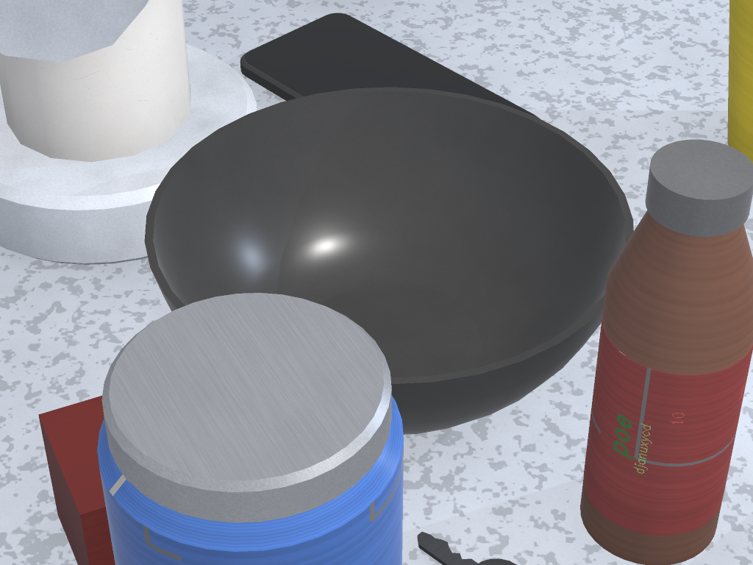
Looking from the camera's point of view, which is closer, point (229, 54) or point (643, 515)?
point (643, 515)

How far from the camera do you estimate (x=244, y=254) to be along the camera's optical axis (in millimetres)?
613

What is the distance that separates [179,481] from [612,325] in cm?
15.4

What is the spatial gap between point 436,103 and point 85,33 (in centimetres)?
14.2

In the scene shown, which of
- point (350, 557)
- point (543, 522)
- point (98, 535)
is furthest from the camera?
point (543, 522)

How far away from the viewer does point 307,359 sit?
16.35 inches

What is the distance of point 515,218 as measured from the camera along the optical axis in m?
0.622

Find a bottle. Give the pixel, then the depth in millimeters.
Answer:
[672, 360], 462 millimeters

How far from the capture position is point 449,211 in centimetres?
63.5

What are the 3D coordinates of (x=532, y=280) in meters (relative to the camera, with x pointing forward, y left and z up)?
(0.609, -0.061, 0.001)

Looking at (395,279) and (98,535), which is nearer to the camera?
(98,535)

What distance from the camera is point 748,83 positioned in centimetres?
66.7

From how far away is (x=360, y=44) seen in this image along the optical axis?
765 millimetres

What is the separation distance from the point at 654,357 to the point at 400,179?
0.200m

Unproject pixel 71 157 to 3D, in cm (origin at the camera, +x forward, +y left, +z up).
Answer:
(64.2, 12.5, 5.1)

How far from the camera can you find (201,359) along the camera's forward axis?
1.363 ft

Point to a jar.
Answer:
[252, 439]

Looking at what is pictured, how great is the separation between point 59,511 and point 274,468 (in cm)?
17.1

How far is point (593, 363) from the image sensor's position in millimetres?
597
